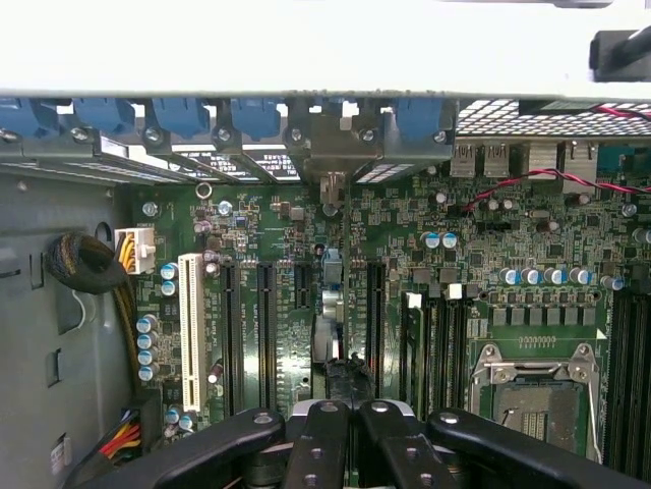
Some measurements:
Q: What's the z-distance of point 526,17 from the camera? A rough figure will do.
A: Close to 3 in.
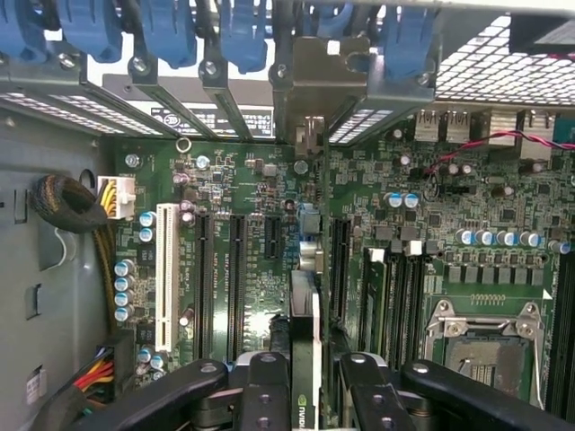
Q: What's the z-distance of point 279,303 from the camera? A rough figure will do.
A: Close to 9 in.
